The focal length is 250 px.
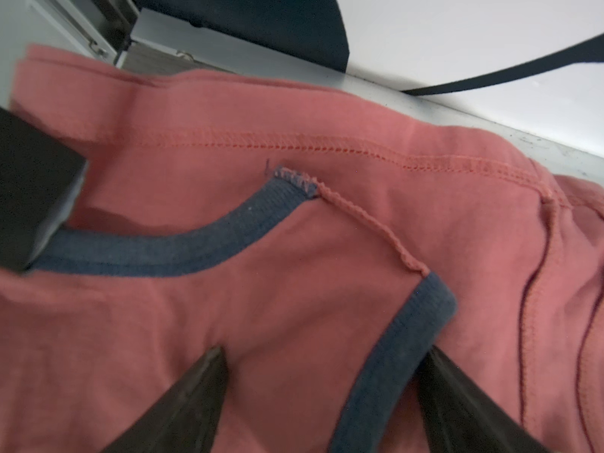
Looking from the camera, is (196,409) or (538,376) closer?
(196,409)

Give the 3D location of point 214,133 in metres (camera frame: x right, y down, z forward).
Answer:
(-0.037, -0.037, 0.109)

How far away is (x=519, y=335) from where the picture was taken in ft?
0.325

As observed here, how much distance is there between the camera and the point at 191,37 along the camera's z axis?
0.153 m

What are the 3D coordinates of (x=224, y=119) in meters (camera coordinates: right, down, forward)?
(-0.033, -0.043, 0.110)

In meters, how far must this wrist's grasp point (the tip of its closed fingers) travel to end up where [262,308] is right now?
0.028

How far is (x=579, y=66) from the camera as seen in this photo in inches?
4.33

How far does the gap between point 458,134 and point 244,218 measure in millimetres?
104

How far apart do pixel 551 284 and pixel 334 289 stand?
0.301 ft

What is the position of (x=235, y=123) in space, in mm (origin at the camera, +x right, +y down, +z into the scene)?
(-28, -42, 110)

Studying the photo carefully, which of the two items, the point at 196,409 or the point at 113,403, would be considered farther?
the point at 113,403

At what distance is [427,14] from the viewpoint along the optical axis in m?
0.111

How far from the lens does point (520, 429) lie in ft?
0.205

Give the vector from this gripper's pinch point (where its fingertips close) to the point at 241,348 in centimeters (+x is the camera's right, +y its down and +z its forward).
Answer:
(-2.7, -0.6, 0.1)

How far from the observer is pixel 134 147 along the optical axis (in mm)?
107

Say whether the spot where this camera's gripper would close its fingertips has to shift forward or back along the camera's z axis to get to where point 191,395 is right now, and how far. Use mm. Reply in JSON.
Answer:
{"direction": "back", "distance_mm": 26}

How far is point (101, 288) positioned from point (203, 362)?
5.4 cm

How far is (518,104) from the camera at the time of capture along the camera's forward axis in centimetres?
13.9

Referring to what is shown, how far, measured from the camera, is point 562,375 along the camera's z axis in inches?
3.95

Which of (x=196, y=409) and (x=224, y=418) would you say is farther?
(x=224, y=418)

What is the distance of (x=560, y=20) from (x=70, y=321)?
0.226 m

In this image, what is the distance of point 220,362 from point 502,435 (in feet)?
0.266

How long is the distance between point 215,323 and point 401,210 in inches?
3.41

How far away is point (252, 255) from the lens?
103mm

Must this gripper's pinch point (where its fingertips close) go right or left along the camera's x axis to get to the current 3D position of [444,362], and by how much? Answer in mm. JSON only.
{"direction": "right", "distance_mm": 43}
